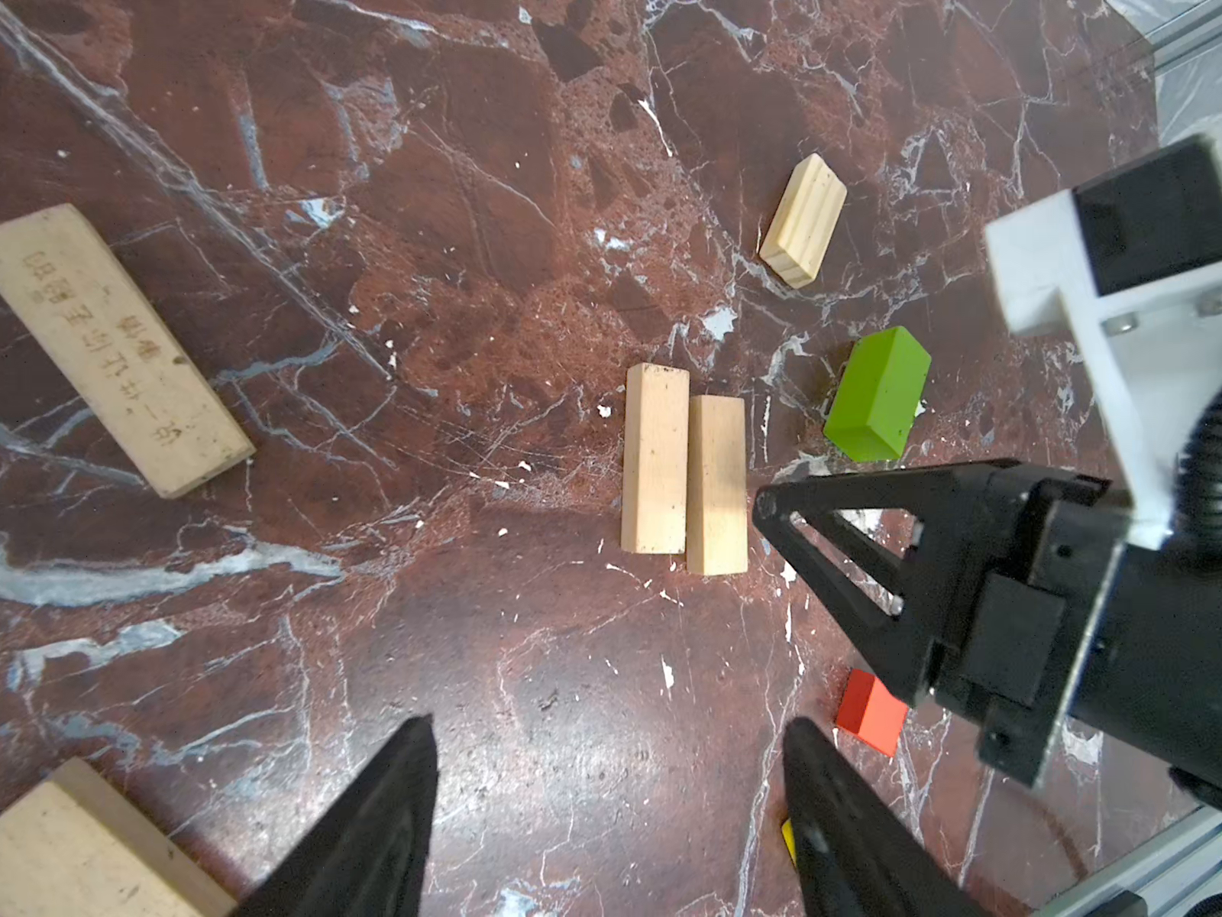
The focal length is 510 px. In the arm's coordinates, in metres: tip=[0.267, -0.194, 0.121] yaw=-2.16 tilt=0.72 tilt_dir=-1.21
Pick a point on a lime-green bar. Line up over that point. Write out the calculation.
Lime-green bar: pixel (876, 391)
Spot straight below the gripper: (471, 630)
Offset right in the picture ~ 0.196 m
Offset up in the picture ~ 0.099 m
Picture right, in the arm's axes = (cos(yaw), sin(yaw)) = (cos(-2.16), sin(-2.16)) = (-0.556, -0.831)
Picture up, in the arm's axes = (-sin(yaw), cos(yaw)) = (0.831, -0.556)
Move = offset right * picture right + offset up * picture up = 0.196 * (-0.556, -0.831) + 0.099 * (0.831, -0.556) = (-0.027, -0.218) m
New position = tip + move = (0.267, -0.194) + (-0.027, -0.218) = (0.240, -0.412) m
Distance to move = sqrt((-0.027)**2 + (-0.218)**2) = 0.220 m
Lined up already (within 0.02 m)? 0.220 >= 0.02, so no
